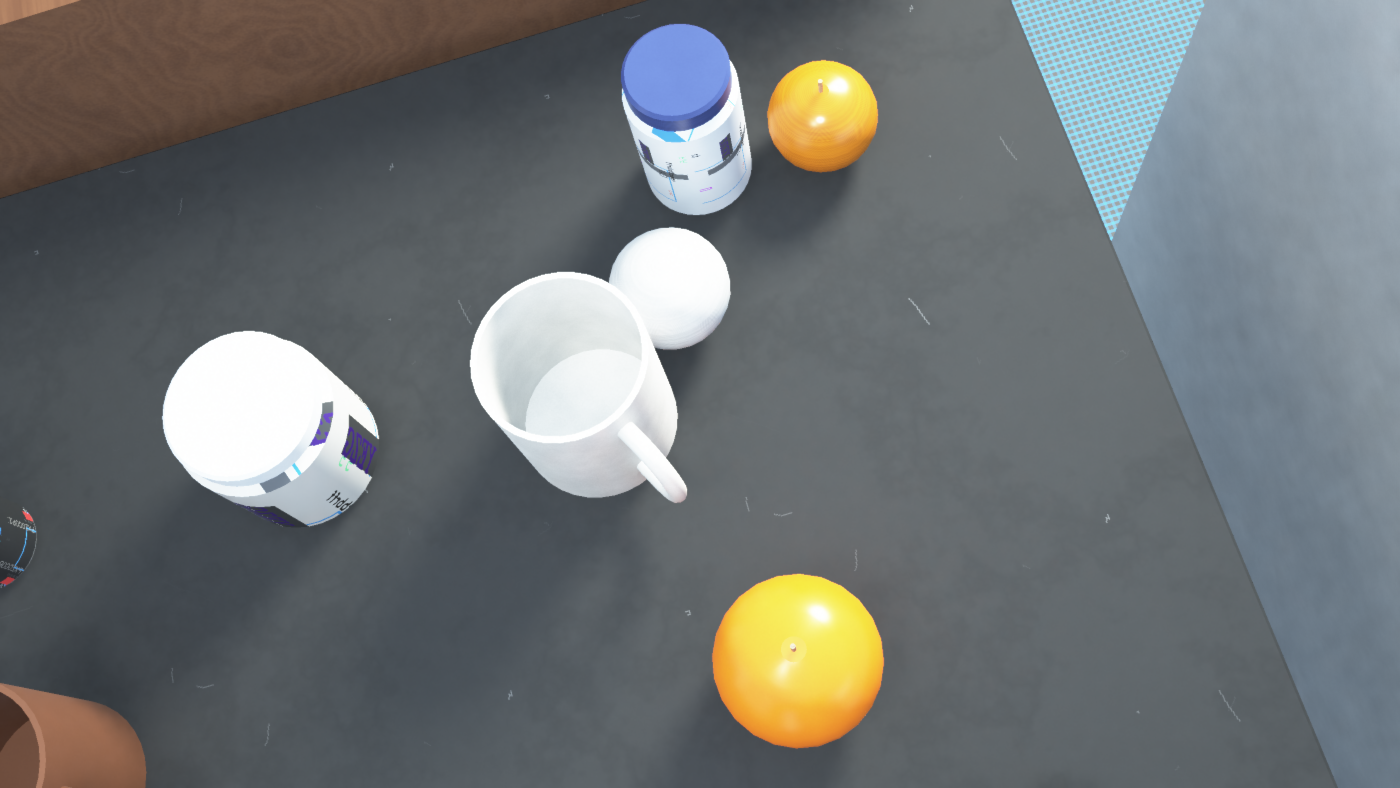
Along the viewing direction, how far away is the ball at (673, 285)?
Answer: 73.7 centimetres
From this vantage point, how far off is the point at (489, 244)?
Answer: 82.9 centimetres
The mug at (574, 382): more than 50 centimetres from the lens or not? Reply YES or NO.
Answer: YES
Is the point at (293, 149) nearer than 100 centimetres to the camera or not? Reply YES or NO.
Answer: YES
